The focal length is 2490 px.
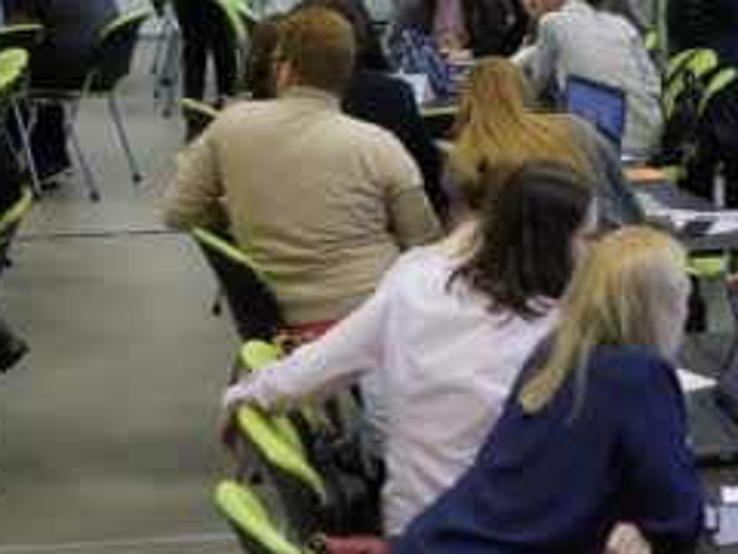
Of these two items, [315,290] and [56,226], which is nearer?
[315,290]

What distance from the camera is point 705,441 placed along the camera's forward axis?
13.6 feet

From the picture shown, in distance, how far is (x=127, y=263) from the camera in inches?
369

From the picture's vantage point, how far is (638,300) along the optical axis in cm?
362

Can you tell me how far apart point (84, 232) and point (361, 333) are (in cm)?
590

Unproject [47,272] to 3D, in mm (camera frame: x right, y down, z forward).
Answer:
(-1178, -18, 9196)

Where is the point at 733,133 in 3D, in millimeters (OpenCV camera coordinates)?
(1245, -488, 8458)

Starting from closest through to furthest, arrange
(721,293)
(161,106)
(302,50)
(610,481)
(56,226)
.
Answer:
(610,481)
(302,50)
(721,293)
(56,226)
(161,106)

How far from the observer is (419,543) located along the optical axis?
3694 mm

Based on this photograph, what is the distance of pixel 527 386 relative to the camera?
3.65 meters

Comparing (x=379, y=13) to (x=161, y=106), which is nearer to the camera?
(x=379, y=13)

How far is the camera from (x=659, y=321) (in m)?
3.65

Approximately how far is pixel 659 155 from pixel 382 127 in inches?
67.4

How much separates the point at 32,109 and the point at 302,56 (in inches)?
198

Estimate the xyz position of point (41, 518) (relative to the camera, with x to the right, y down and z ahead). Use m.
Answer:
(-0.82, 0.60, 6.32)

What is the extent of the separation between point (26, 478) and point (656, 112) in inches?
90.5

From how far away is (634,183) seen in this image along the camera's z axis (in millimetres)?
6733

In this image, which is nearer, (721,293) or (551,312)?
(551,312)

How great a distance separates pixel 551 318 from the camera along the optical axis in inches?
156

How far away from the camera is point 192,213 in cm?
611

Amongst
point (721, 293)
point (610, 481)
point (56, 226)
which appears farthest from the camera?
point (56, 226)

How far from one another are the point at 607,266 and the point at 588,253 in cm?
13

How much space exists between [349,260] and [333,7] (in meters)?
0.96
